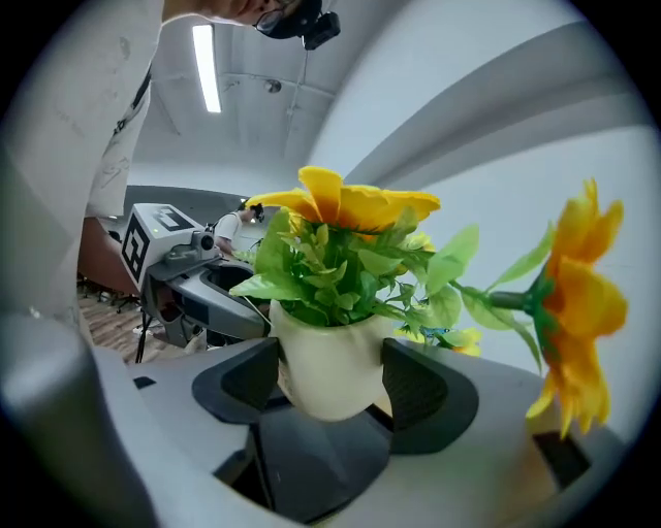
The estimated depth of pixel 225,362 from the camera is 6.0 centimeters.
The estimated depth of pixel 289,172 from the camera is 269.2 centimeters.
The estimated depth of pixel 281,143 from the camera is 249.4 centimeters.
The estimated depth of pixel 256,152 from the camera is 242.6 centimeters.
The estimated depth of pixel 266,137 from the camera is 236.3 centimeters.
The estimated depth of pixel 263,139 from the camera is 239.1 centimeters.
